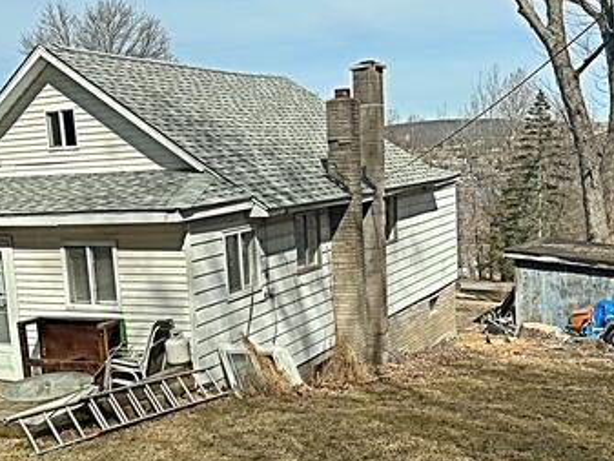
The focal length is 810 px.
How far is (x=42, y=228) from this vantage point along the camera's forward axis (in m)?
12.0

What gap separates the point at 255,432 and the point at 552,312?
1212cm

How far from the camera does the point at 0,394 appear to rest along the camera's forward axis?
11706 millimetres

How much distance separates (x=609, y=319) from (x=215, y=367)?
34.8ft

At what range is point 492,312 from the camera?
2316cm

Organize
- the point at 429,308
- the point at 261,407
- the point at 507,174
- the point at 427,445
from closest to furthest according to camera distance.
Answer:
the point at 427,445 → the point at 261,407 → the point at 429,308 → the point at 507,174

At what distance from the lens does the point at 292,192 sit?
13466mm

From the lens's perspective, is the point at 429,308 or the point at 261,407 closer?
the point at 261,407

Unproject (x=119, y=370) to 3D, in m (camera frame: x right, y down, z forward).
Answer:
(-2.65, 1.98, 11.10)

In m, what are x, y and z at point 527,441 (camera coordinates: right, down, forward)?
(2.40, 2.32, 9.02)

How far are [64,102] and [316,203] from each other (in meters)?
4.62

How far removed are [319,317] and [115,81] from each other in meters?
5.63

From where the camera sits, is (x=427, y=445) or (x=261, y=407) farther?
(x=261, y=407)

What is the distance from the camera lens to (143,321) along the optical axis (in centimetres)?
1142

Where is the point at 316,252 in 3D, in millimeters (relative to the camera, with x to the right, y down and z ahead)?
(151, 406, 14916)

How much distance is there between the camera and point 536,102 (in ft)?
131

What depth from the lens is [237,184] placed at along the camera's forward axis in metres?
12.5

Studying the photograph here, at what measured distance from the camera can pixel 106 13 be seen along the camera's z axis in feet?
177

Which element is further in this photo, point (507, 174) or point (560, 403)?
point (507, 174)

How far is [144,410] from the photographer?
1044 cm

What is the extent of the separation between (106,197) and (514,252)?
463 inches

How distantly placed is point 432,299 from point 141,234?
1064cm

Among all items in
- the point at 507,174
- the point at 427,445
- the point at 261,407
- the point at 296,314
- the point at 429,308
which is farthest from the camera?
the point at 507,174
